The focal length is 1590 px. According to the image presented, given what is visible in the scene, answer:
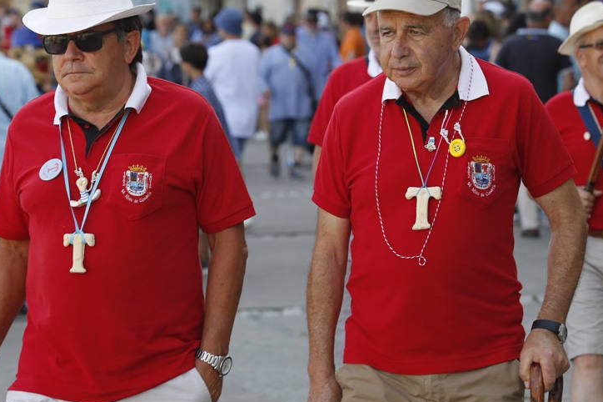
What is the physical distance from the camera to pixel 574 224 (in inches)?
174

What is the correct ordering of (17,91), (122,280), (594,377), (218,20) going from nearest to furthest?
1. (122,280)
2. (594,377)
3. (17,91)
4. (218,20)

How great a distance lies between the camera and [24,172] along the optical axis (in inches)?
171

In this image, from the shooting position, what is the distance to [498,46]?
1552 cm

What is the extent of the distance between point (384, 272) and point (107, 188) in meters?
0.77

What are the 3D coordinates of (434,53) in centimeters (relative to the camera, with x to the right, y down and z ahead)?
(36, -40, 431)

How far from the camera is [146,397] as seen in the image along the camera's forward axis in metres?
4.21

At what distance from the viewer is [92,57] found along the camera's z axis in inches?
170

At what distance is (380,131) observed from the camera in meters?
4.34

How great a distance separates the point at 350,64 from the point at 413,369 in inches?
176

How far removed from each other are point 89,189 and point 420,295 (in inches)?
36.3

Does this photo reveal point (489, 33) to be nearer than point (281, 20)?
Yes

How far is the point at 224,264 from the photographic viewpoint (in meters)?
4.42

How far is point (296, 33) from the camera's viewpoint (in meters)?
21.8

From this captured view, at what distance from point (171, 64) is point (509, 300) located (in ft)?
37.8

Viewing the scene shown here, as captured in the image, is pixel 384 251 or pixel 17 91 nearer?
pixel 384 251

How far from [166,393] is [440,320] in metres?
0.75

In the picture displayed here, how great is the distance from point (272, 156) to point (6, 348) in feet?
34.9

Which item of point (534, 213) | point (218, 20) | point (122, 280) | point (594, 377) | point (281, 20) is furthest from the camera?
point (281, 20)

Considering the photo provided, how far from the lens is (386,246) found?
14.0ft

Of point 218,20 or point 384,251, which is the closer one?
point 384,251

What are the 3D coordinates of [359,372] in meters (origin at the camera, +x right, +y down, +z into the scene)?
(0.16, 0.47, 4.32)

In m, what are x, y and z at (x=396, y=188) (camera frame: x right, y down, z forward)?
(0.25, -0.03, 4.26)
